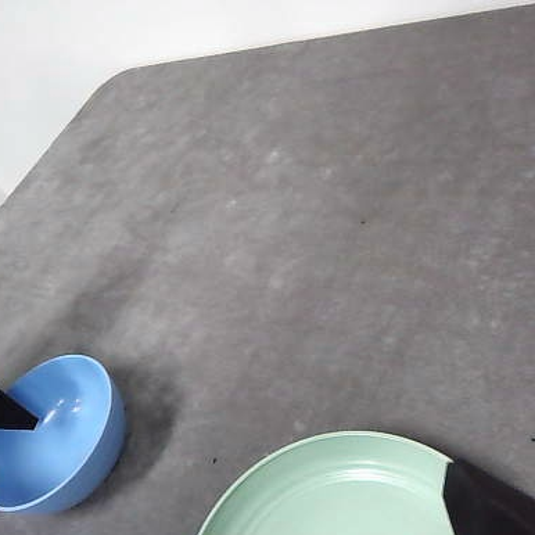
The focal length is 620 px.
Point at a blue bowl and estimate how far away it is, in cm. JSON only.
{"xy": [42, 470], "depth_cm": 51.6}
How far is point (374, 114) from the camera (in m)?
0.618
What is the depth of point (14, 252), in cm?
79.7
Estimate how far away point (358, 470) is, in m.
0.394
